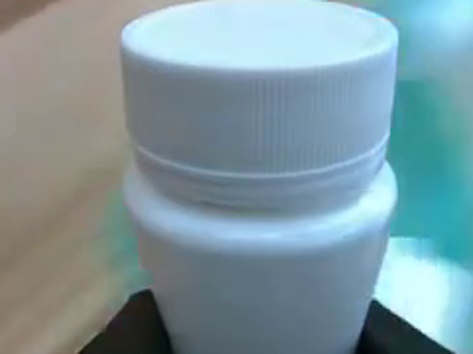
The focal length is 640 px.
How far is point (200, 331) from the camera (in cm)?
8.4
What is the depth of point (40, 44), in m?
0.197
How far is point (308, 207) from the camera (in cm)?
7.5
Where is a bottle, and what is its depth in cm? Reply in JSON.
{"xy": [261, 187], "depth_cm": 7.3}
